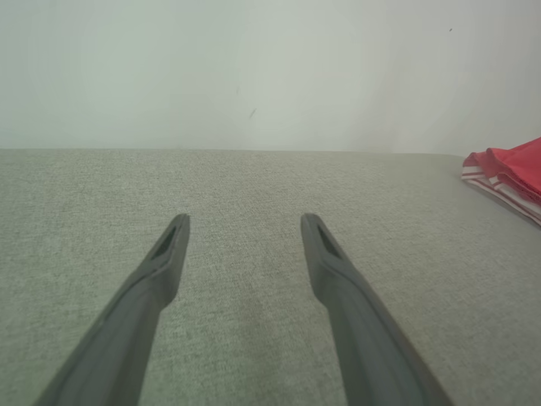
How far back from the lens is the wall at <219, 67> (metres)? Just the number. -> 0.412
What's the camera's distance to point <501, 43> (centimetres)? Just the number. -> 64.7
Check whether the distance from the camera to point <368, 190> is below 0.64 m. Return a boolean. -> true
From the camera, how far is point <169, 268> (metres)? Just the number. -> 0.078
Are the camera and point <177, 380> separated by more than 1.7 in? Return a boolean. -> true
